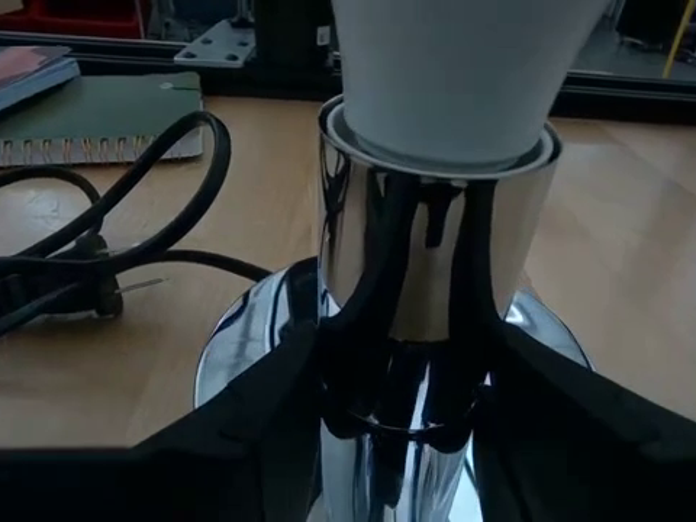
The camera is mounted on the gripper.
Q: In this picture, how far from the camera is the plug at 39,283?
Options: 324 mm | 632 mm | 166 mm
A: 166 mm
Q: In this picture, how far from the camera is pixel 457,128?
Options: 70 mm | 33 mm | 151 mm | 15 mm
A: 70 mm
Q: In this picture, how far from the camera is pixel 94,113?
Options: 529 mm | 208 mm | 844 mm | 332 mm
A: 332 mm
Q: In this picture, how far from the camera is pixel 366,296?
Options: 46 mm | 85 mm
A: 85 mm
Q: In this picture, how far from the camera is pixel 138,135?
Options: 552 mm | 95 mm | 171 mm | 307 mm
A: 307 mm
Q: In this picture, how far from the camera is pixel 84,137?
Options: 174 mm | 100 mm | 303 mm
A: 303 mm
